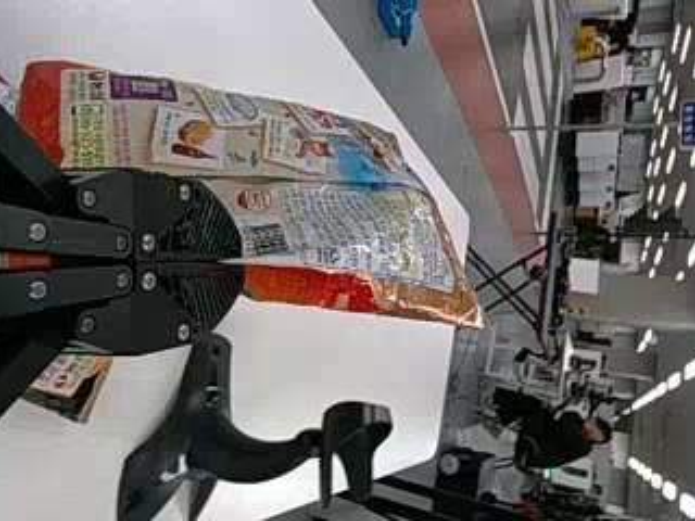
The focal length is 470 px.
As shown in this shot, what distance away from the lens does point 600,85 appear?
842.4cm

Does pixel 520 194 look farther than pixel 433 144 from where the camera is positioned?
Yes

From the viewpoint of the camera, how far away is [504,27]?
440.9cm

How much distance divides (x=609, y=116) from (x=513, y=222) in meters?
5.990

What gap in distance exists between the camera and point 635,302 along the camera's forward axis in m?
6.260

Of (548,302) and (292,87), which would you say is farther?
(548,302)

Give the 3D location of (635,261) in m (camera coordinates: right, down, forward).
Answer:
(5.076, 0.019, 7.867)

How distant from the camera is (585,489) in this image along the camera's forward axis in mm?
4494

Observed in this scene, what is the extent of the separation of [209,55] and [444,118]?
2.863 m

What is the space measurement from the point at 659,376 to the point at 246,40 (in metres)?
8.685

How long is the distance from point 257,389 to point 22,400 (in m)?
0.237

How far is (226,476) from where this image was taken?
0.391 meters

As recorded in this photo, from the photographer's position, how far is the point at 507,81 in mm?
4617

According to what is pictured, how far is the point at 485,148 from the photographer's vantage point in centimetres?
406.0

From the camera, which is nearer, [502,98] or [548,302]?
[548,302]

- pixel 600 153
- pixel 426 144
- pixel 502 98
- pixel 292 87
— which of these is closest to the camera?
pixel 292 87

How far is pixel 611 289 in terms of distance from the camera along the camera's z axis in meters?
6.492

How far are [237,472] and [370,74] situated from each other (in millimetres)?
2061

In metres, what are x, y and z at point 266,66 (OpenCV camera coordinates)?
(-0.084, -0.203, 0.498)

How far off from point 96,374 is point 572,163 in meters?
9.142

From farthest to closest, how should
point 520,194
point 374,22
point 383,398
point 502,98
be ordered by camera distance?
point 520,194
point 502,98
point 374,22
point 383,398

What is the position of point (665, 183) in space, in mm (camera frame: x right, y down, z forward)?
(5941, -1445, 8258)

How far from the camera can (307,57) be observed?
1.831ft
